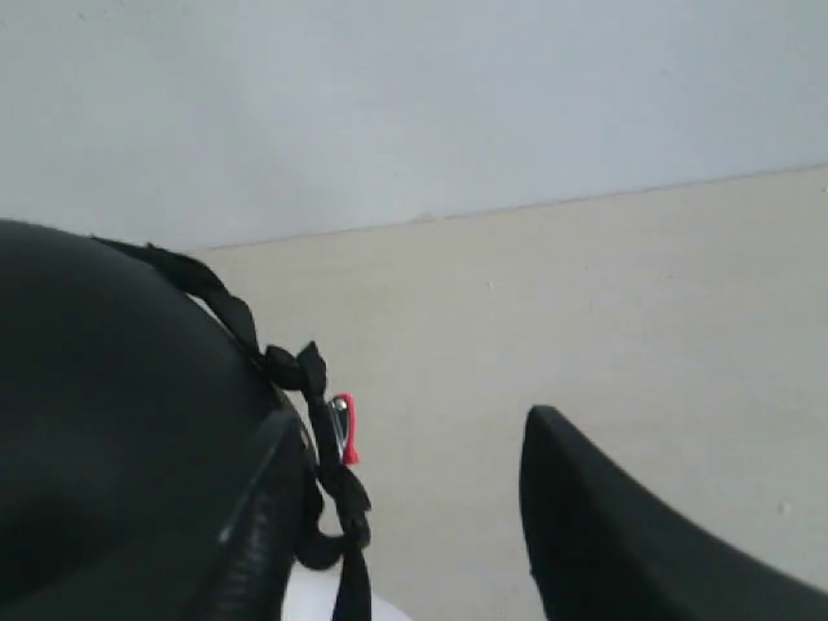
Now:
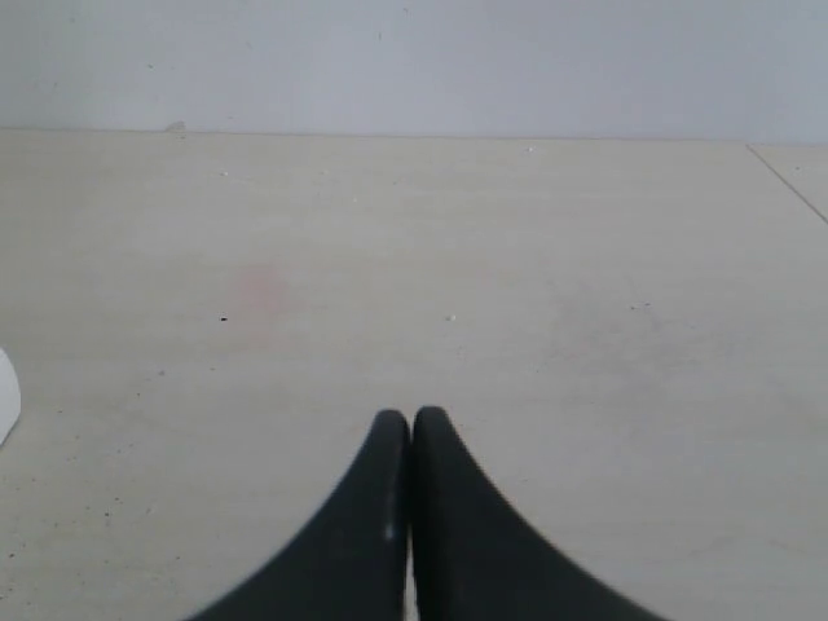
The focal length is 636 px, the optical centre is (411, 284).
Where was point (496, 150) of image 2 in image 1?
[777, 212]
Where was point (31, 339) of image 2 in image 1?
[399, 558]
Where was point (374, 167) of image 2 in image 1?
[639, 266]
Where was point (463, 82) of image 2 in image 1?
[732, 147]
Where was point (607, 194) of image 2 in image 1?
out of view
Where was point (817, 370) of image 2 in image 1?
out of view
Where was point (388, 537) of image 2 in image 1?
on the gripper
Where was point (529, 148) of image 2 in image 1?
[819, 201]
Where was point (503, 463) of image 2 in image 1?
out of view
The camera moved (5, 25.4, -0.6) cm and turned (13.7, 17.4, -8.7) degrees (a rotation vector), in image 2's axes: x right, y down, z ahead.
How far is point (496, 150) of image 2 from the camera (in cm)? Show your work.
In image 1: (777, 212)
Lens distortion: small
With the camera's turn undone = (777, 212) rotated by (-13.7, -17.4, 8.7) degrees = (549, 402)
Disparity in y = 402 − 150 = 252 px
Pixels from centre = 402 − 284 = 118 px
Depth = (focal length × move down − pixels from centre × move ahead) ÷ disparity = (636 × 25.4 − 118 × (-0.6)) ÷ 252 = (16154.4 − (-70.8)) ÷ 252 = 16225.2 ÷ 252 = 64.4 cm
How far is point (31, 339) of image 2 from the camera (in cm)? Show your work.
In image 1: (399, 558)
Lens distortion: small
With the camera's turn undone = (399, 558) rotated by (-13.7, -17.4, 8.7) degrees = (114, 770)
Disparity in y = 770 − 339 = 431 px
Pixels from centre = 770 − 284 = 486 px
Depth = (focal length × move down − pixels from centre × move ahead) ÷ disparity = (636 × 25.4 − 486 × (-0.6)) ÷ 431 = (16154.4 − (-291.6)) ÷ 431 = 16446 ÷ 431 = 38.2 cm
